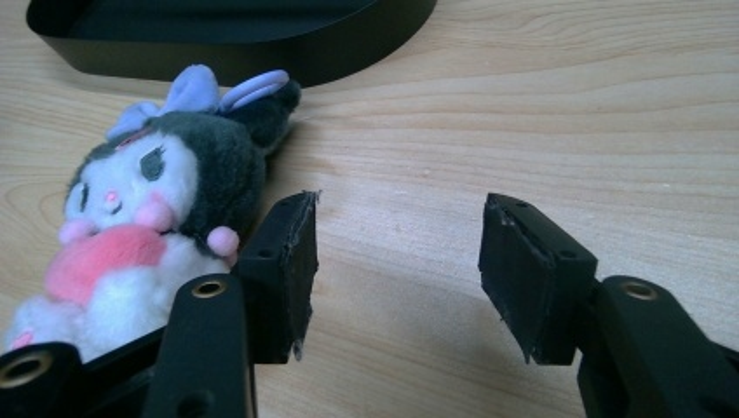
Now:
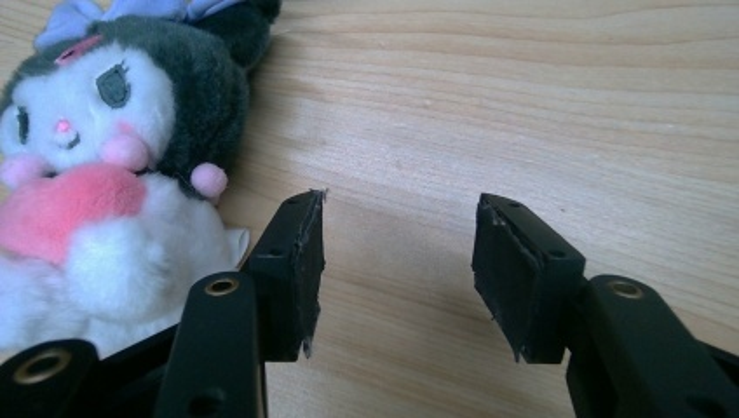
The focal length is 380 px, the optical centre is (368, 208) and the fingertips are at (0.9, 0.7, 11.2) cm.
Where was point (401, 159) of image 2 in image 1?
[400, 223]
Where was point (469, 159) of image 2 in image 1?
[464, 222]
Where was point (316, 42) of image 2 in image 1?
[331, 125]
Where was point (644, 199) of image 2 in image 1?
[644, 258]
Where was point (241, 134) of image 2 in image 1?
[255, 203]
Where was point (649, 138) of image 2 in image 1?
[644, 197]
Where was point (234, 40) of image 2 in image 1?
[256, 126]
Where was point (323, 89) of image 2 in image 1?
[334, 164]
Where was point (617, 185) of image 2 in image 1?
[615, 244]
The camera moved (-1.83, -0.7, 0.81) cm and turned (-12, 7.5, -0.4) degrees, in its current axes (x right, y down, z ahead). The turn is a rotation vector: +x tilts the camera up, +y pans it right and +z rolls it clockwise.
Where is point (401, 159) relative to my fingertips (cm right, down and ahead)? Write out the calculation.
Same point in image 1: (400, 223)
Lens distortion: small
Corrected for the turn = (400, 223) rotated by (12, -7.5, 0.4) degrees = (350, 143)
Shift in x = 350 - 401 = -51 px
Pixels from centre = 350 - 368 = -18 px
Depth = (focal length × move right - pixels from centre × move ahead) / shift = (380 × (-1.83) - (-18) × 0.81) / (-51) = (-695.4 - (-14.58)) / (-51) = -680.82 / (-51) = 13.3 cm
Right of the camera = (x - centre x) × depth / focal length = (401 - 368) × 13.3 / 380 = 1.2 cm
Down from the camera = (y - centre y) × depth / focal length = (159 - 208) × 13.3 / 380 = -1.7 cm
From the fingertips = (right, down, depth) - fingertips = (1.2, -1.7, 13.3) - (0.9, 0.7, 11.2) = (0.3, -2.4, 2.1) cm
Is that point where the fingertips would close? no
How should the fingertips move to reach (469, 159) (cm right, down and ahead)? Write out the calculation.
Same point in image 1: (464, 222)
Lens distortion: small
Corrected for the turn = (464, 222) rotated by (12, -7.5, 0.4) degrees = (413, 143)
Shift in x = 413 - 469 = -56 px
Pixels from centre = 413 - 368 = 45 px
Depth = (focal length × move right - pixels from centre × move ahead) / shift = (380 × (-1.83) - 45 × 0.81) / (-56) = (-695.4 - 36.45) / (-56) = -731.85 / (-56) = 13.1 cm
Right of the camera = (x - centre x) × depth / focal length = (469 - 368) × 13.1 / 380 = 3.5 cm
Down from the camera = (y - centre y) × depth / focal length = (159 - 208) × 13.1 / 380 = -1.7 cm
From the fingertips = (right, down, depth) - fingertips = (3.5, -1.7, 13.1) - (0.9, 0.7, 11.2) = (2.6, -2.4, 1.9) cm
Is that point where the fingertips would close? no
